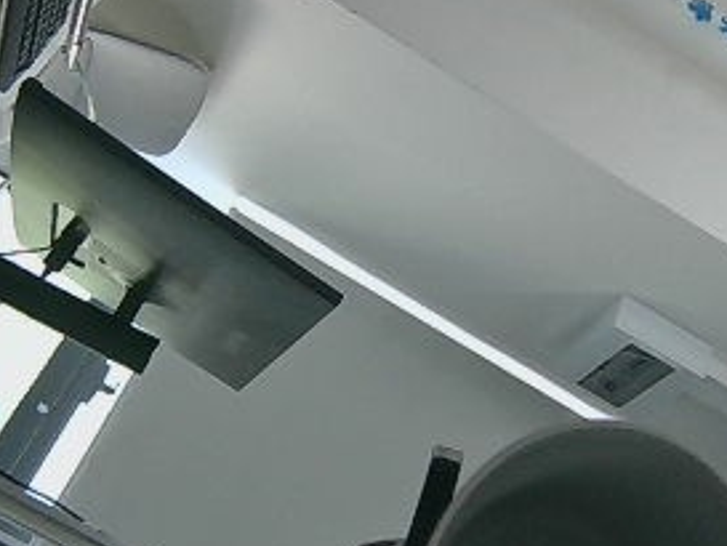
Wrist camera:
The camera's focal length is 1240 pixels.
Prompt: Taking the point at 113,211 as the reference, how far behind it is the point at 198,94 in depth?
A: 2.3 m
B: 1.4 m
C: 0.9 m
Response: B

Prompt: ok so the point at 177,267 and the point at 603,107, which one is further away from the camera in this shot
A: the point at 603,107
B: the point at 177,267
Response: A

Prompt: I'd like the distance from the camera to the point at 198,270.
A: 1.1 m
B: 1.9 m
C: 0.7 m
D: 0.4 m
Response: A

